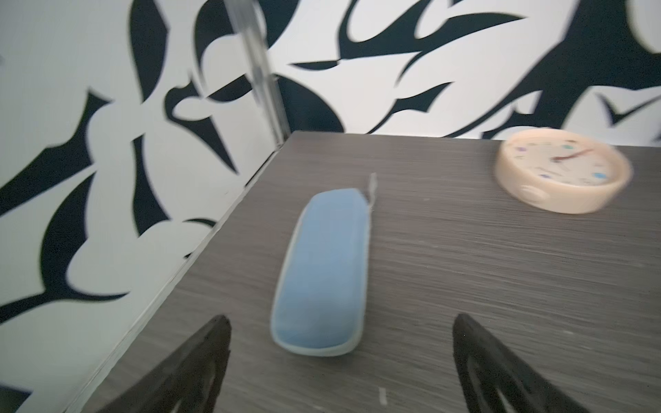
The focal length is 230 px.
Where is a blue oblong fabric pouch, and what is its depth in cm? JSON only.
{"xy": [321, 257], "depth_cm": 22.3}
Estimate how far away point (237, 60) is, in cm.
41.1
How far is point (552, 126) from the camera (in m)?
0.381
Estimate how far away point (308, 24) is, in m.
0.392
